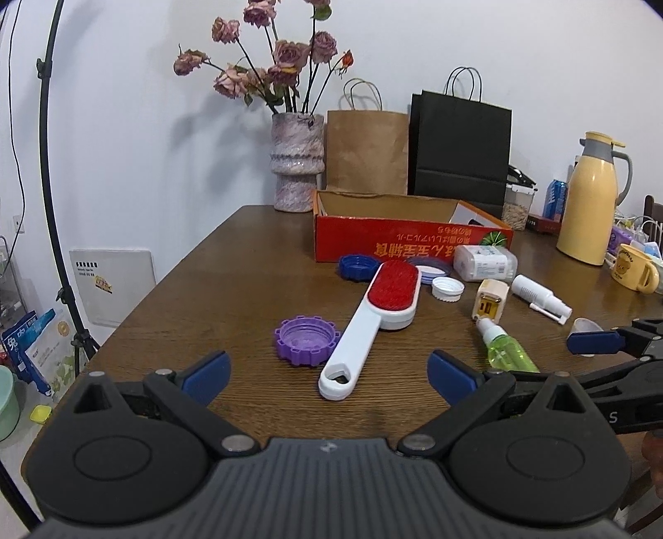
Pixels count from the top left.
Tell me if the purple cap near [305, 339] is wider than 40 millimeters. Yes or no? yes
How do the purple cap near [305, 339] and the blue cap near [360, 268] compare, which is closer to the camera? The nearer to the camera, of the purple cap near [305, 339] and the blue cap near [360, 268], is the purple cap.
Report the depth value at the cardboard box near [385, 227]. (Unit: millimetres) The cardboard box near [385, 227] lies at roughly 430 millimeters from the camera.
